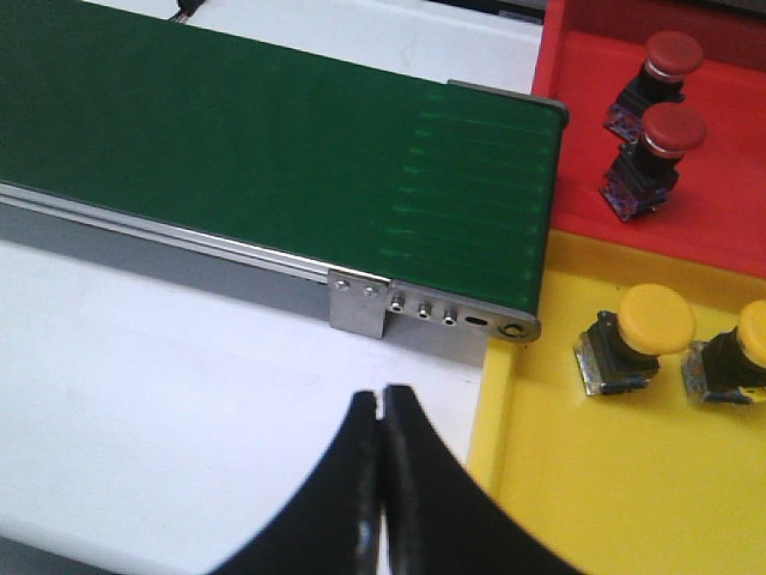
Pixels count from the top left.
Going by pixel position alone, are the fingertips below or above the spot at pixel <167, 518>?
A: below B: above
B
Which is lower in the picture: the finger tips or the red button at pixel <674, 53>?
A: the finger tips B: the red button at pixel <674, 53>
A
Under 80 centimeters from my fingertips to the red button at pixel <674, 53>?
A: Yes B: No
A
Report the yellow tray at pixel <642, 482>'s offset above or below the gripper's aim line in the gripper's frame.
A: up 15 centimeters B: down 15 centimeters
B
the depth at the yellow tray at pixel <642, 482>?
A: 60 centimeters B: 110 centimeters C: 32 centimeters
C
